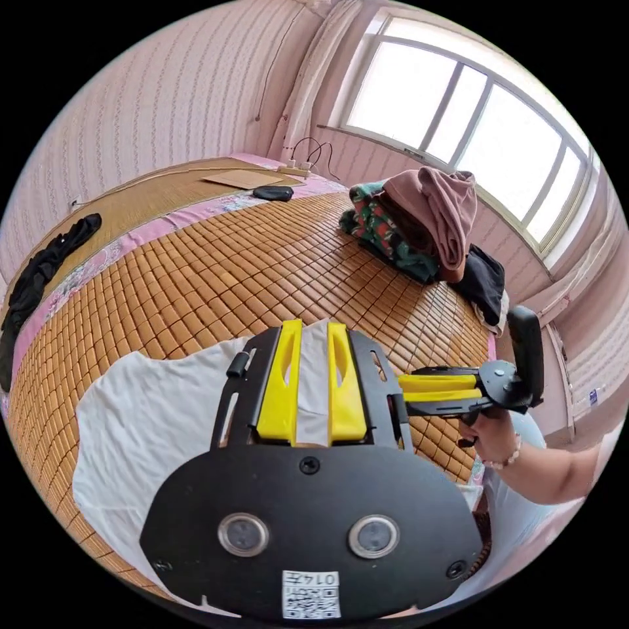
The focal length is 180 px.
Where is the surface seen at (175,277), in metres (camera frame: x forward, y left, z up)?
(0.312, 0.294, 0.090)

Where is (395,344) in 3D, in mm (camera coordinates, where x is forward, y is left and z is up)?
(359, -161, -48)

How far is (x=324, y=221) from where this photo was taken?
591 mm

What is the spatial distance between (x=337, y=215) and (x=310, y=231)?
21.0cm

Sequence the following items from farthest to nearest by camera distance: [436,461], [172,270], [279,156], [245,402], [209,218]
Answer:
[279,156] > [209,218] > [172,270] > [436,461] > [245,402]

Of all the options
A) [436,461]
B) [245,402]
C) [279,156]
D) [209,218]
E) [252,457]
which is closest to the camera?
[252,457]

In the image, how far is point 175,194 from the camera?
0.531 metres

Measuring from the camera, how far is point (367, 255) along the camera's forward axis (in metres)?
0.526

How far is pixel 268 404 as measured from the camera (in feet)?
0.228

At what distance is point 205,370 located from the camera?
0.227 m

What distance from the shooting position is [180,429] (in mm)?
178

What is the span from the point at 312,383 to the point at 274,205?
623 millimetres

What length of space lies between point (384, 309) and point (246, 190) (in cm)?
73.3

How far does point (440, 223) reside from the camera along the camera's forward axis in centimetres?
34.5

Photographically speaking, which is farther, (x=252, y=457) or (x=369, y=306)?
(x=369, y=306)

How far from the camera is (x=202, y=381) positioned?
0.218 metres

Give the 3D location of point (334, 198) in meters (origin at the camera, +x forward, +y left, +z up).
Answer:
(0.786, -0.085, 0.597)

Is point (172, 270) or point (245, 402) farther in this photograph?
point (172, 270)

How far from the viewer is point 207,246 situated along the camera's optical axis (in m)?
0.385

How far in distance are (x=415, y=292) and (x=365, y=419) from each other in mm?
510

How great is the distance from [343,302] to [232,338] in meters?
0.228

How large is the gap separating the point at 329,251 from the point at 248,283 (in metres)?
0.246

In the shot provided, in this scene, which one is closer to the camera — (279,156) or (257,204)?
(257,204)
